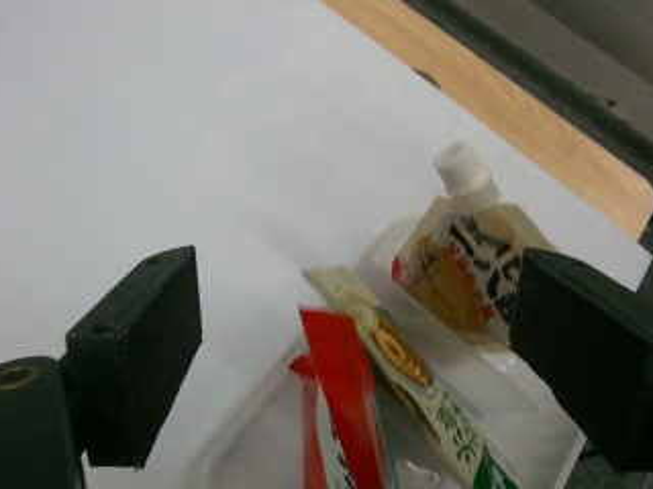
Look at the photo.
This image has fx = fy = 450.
how far away is the green-printed sachet at x=417, y=392 from the camera in this shot
Give it in mm. -> 172 mm
How far off is the surface at x=260, y=39 from whoever took this picture? Give it in mm. -> 395 mm
Quick one: depth of the white-capped spout pouch at x=464, y=261? Give it in mm. -> 244 mm
Between the surface at x=558, y=221 and the surface at x=586, y=155, what's closest to the camera? -> the surface at x=558, y=221
Along the viewing direction, how far away is the surface at x=627, y=131? Give it in mm. -> 1303 mm
Report the depth value at the surface at x=458, y=327. Give it in mm. -> 257 mm
Could you estimate how far the surface at x=456, y=125 is from the camera? Give it in mm. -> 397 mm
What is the distance between the camera and the surface at x=439, y=274? Give it in mm. -> 258 mm
